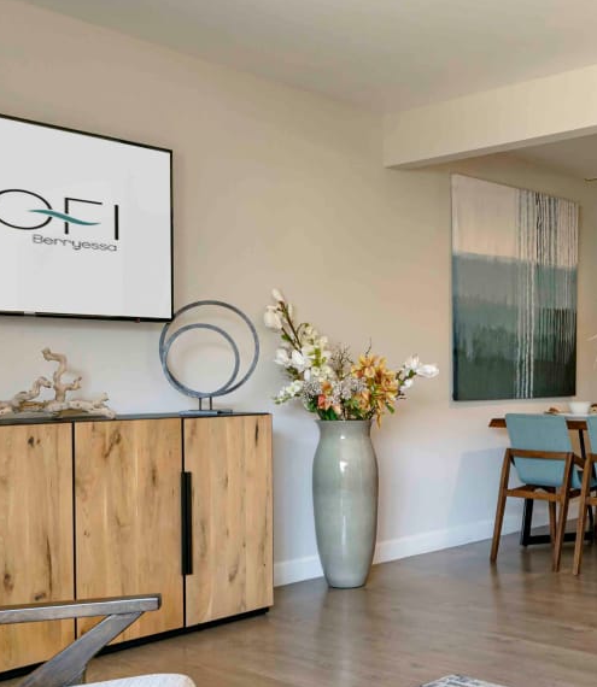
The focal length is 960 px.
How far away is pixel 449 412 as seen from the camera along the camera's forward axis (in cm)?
581

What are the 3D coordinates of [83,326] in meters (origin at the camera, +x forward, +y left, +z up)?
(4.03, 0.88, 0.07)

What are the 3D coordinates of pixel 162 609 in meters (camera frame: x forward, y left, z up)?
(3.76, 0.53, -1.05)

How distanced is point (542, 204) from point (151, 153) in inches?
134

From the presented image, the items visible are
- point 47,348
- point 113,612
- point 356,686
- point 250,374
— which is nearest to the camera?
point 113,612

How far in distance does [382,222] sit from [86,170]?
1994 millimetres

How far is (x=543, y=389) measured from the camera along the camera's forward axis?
6572 millimetres

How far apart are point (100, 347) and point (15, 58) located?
1188 millimetres

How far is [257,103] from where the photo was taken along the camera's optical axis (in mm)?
4769

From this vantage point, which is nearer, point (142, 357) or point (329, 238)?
point (142, 357)

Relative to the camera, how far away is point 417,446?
219 inches

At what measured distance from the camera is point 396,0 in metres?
3.76

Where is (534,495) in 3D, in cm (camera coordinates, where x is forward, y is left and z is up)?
(540, -136, -88)

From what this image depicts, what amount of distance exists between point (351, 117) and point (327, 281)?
931 millimetres

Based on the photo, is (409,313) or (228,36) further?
(409,313)

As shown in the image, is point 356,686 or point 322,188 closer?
point 356,686

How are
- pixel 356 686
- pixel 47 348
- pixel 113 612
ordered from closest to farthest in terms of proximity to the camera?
pixel 113 612 < pixel 356 686 < pixel 47 348

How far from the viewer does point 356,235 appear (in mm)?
5243

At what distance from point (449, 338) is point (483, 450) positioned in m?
0.79

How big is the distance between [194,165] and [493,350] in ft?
8.41

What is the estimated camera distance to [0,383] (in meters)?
3.77

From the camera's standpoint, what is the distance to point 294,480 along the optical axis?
15.9 ft

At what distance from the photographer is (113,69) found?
420 centimetres
